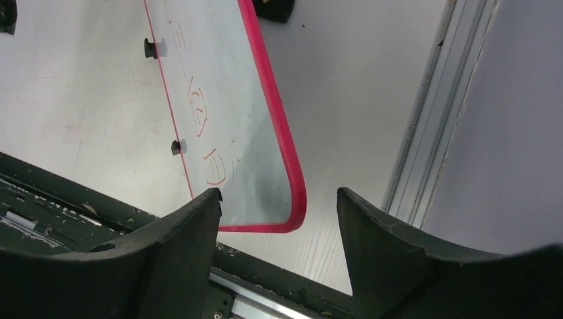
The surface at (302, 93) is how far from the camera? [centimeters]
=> I'd say 39.4 cm.
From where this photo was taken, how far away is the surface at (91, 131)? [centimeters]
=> I'd estimate 47.4 cm.
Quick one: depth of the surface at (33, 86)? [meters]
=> Maybe 0.506 m.
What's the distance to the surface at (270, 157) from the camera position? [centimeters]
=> I'd say 14.7 cm.
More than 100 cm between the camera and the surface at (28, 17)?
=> No.
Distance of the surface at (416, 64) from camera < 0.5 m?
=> Yes.
